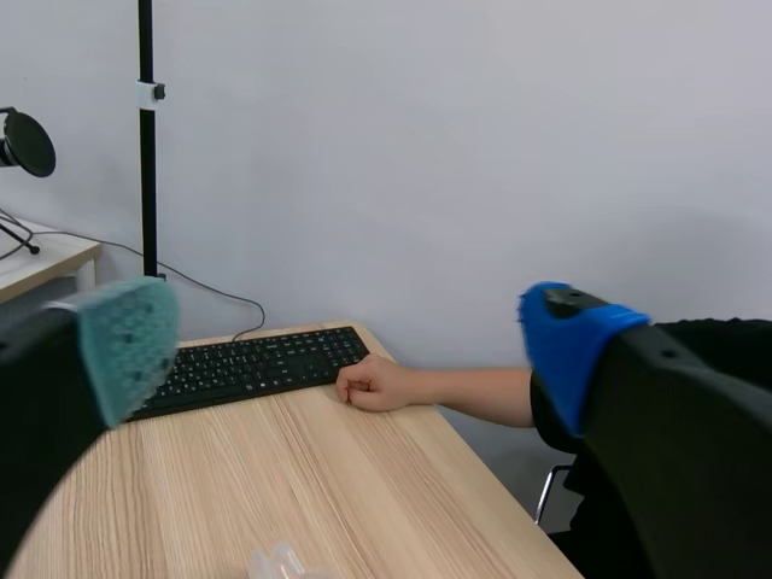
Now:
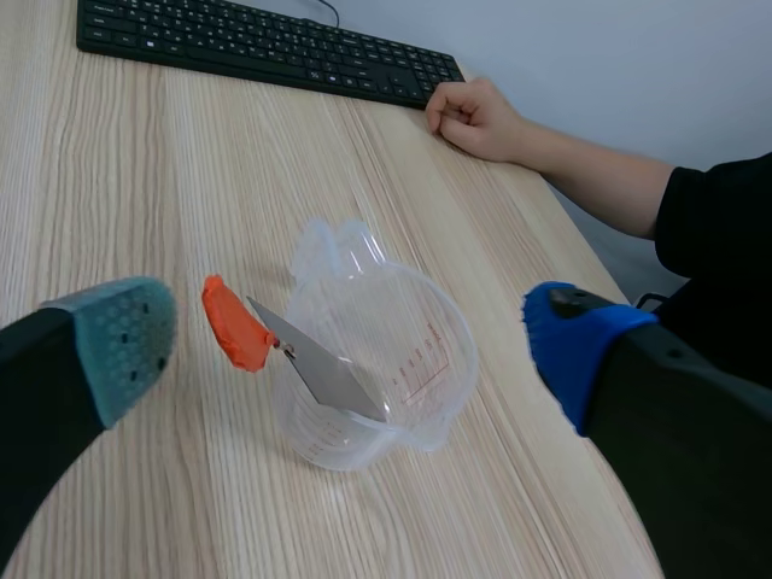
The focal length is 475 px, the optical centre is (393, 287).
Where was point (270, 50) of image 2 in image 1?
[214, 378]
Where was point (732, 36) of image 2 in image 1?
[537, 275]
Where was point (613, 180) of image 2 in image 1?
[489, 396]
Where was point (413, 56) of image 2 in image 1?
[321, 339]
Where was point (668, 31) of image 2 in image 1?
[496, 279]
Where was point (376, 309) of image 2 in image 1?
out of view
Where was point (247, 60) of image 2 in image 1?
[198, 394]
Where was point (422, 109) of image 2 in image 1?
[334, 383]
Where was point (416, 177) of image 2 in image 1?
[336, 449]
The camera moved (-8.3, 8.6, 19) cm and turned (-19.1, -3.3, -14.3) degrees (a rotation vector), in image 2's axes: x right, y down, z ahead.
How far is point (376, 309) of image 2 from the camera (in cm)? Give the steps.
Same point in image 1: out of view, so can't triangulate
Estimated depth ≈ 27.0 cm
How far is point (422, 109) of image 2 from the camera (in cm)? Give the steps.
Same point in image 1: (334, 383)
Lens distortion: small
Without the rotation = (334, 383) rotated by (19.1, 3.3, 14.3) degrees = (360, 211)
Shift in y = 211 - 109 = 102 px
Pixels from centre = 211 - 287 = -76 px
Depth = (focal length · move down - pixels from centre · move ahead) / shift = (475 · 8.6 - (-76) · 19) / 102 = (4085 - (-1444)) / 102 = 5529 / 102 = 54.2 cm
